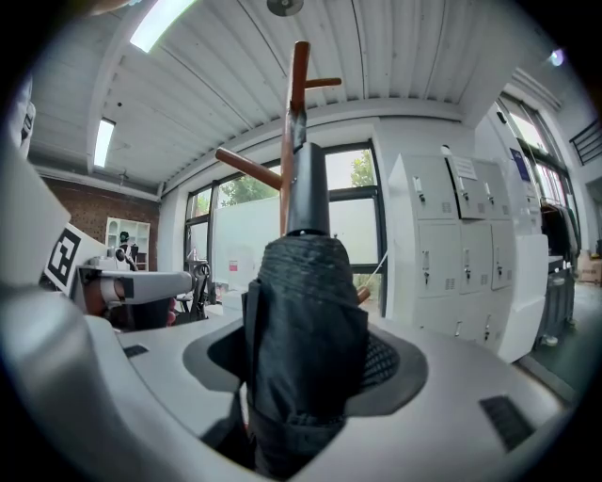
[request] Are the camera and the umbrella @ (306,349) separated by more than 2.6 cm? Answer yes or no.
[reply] yes
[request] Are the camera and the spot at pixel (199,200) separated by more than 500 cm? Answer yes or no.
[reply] no
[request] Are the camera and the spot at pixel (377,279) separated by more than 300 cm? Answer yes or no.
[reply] no
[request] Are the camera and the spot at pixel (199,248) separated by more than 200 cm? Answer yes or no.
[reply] yes
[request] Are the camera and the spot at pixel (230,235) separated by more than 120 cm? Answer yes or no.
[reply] yes
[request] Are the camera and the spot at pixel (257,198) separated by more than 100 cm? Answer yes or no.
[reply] yes
